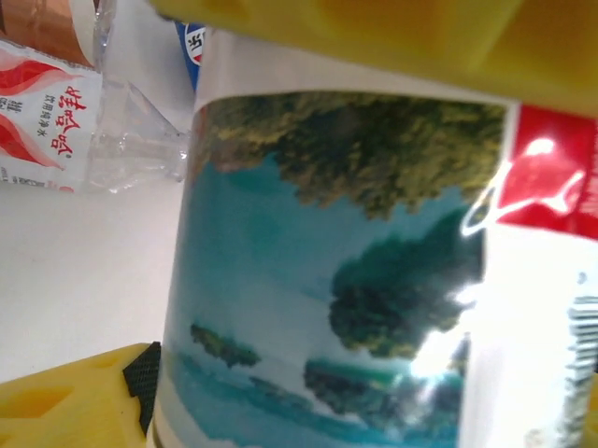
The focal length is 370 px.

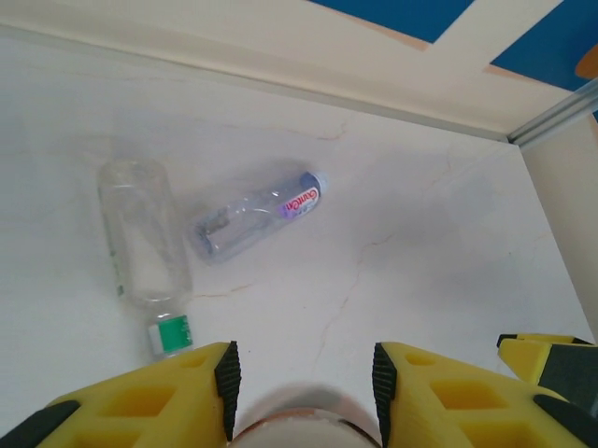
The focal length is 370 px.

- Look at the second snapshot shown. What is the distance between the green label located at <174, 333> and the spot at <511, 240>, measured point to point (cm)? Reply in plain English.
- Around 59.4 centimeters, point to point.
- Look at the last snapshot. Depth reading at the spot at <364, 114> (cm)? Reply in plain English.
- 60.1 centimeters.
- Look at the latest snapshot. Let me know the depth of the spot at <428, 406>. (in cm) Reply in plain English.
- That's 6.0 centimeters.
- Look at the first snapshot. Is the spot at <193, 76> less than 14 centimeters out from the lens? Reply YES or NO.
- NO
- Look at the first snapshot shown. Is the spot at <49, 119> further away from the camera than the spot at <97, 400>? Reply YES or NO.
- YES
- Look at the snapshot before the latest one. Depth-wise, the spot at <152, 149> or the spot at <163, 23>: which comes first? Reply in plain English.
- The spot at <152, 149>.
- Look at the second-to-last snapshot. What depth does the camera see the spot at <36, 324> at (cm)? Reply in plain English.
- Roughly 18.6 centimeters.
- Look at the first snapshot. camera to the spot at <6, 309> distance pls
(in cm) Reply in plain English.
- Close to 18.1 centimeters.
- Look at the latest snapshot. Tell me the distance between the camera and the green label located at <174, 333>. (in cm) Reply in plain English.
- It's 31.3 centimeters away.
